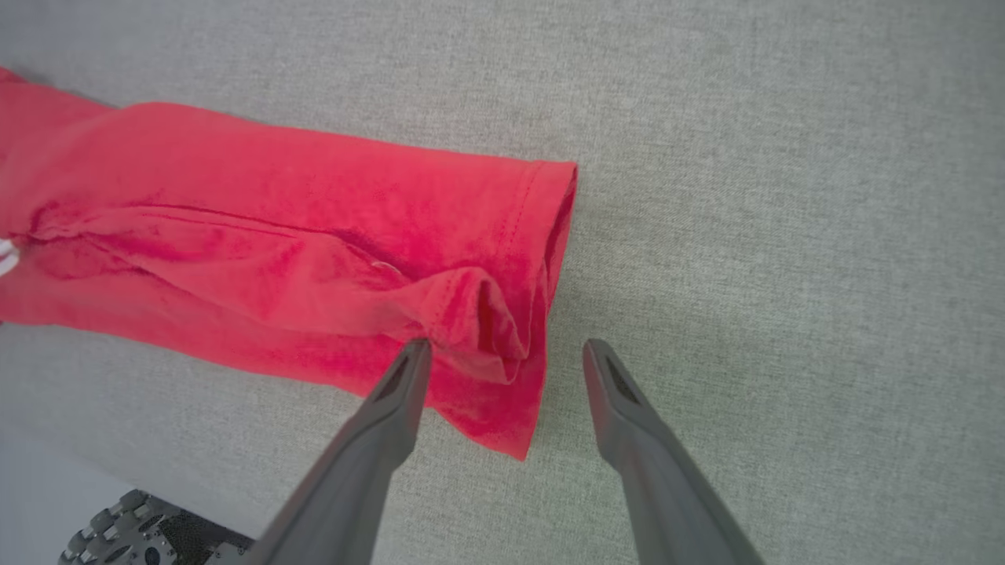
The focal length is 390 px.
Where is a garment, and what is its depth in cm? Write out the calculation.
Pixel: (275, 220)
Edge pixels: (247, 371), (288, 128)
Apparent size = sqrt((288 - 247)^2 + (371 - 128)^2) = 246 px
Physical size ≈ 11.5 cm
Distance from the camera = focal length * physical size / apparent size = 390 * 11.5 / 246 = 18.2 cm
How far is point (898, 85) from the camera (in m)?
0.15
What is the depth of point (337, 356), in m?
0.18
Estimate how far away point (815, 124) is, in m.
0.15
